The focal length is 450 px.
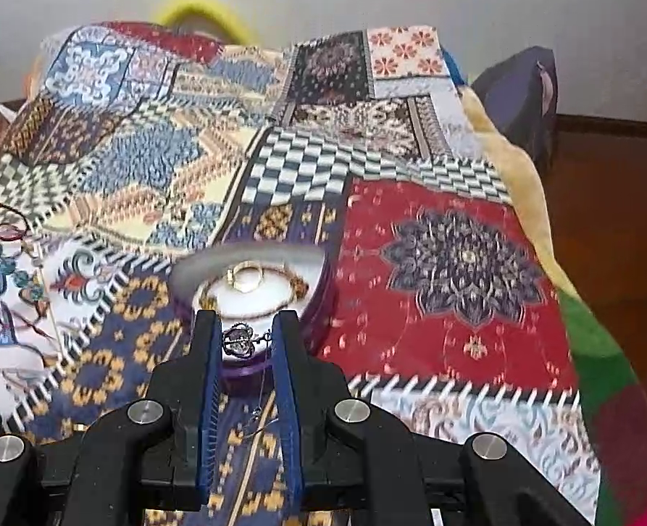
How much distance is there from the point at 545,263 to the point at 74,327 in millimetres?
352

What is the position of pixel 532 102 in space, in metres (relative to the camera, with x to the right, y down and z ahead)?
(0.670, -0.467, 1.223)

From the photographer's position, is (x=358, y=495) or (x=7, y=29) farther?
(x=7, y=29)

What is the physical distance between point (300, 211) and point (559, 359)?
8.55 inches

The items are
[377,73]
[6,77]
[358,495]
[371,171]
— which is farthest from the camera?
[6,77]

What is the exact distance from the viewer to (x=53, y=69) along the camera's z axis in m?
0.566

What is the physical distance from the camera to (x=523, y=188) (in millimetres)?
494

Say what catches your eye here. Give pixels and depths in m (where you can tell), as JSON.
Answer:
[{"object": "chain", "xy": [253, 280]}, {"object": "beaded strand", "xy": [22, 277]}, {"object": "silver pendant", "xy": [240, 340], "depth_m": 0.226}, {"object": "round purple jewelry box", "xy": [311, 309], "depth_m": 0.240}, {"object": "patchwork bedspread", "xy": [456, 273], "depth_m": 0.286}]

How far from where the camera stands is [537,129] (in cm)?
125.2

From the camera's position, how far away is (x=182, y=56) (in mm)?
688

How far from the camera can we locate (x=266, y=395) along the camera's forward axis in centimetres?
23.3

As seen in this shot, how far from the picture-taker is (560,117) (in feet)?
5.152

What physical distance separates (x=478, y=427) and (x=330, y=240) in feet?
0.561

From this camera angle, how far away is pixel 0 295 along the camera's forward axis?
0.259 metres

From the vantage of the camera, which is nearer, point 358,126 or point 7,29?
point 358,126

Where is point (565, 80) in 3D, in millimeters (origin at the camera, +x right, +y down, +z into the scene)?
(973, -654, 1450)

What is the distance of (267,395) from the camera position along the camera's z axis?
233mm

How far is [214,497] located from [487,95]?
1.422 m
